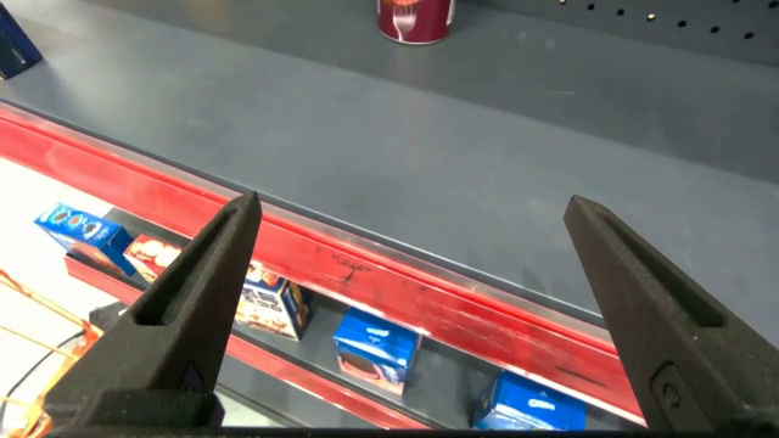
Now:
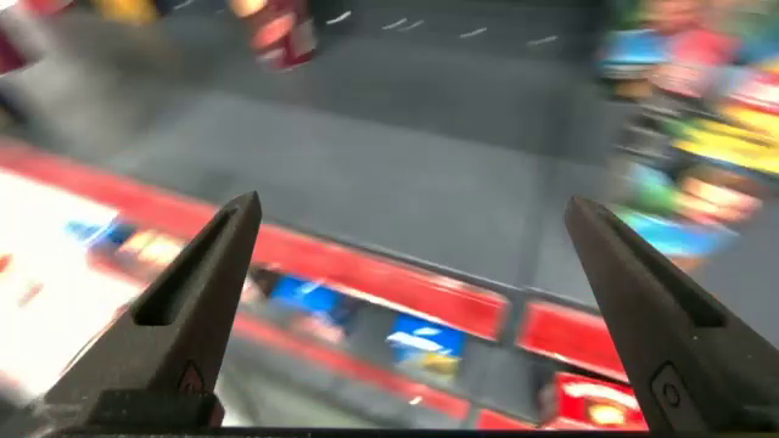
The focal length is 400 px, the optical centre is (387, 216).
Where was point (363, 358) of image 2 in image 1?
[432, 417]
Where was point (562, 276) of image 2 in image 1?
out of view
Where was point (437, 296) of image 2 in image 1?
hidden
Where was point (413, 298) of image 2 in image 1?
hidden
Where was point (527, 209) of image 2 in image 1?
out of view
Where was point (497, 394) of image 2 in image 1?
out of view
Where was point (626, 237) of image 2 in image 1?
on the gripper
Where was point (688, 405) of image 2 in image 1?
on the gripper
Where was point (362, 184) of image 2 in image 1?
hidden
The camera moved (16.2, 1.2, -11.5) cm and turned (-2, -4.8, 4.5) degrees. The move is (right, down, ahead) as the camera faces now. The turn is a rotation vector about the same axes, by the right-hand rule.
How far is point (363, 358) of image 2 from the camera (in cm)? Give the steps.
Same point in image 1: (432, 417)
Lens distortion: small
Without the rotation = (432, 417) rotated by (2, 4.8, -4.5) degrees = (480, 397)
Shift in x = 480 - 363 = 117 px
Pixels from centre = 480 - 387 = 93 px
Depth = (focal length * move right - pixels from centre * move ahead) / shift = (400 * 16.2 - 93 * (-11.5)) / 117 = (6480 - (-1069.5)) / 117 = 7549.5 / 117 = 64.5 cm
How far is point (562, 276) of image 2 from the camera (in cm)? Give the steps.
Same point in image 1: out of view, so can't triangulate
Depth by eye ≈ 29.5 cm
